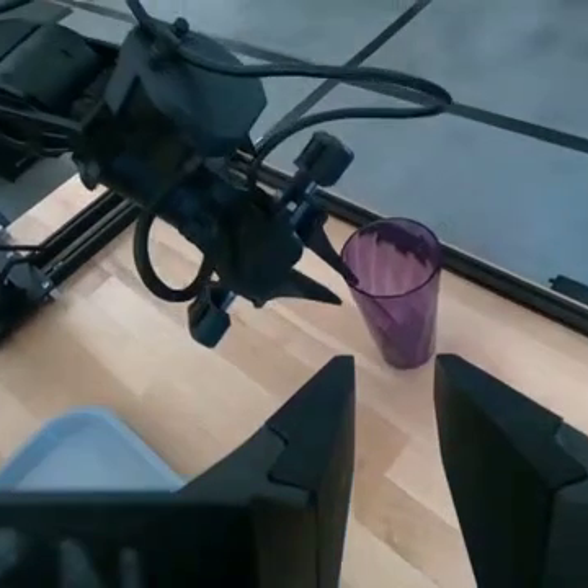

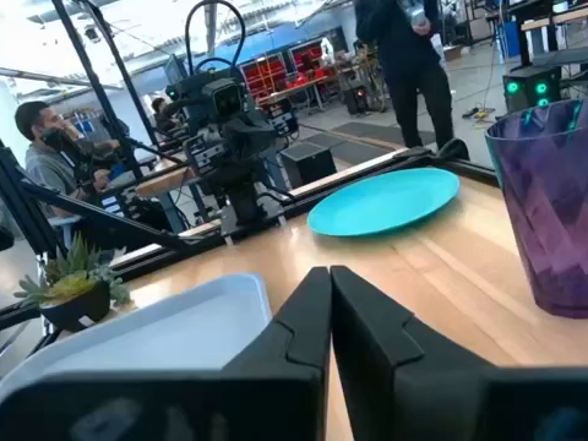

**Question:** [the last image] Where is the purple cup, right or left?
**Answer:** right

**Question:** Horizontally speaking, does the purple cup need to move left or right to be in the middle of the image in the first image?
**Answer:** left

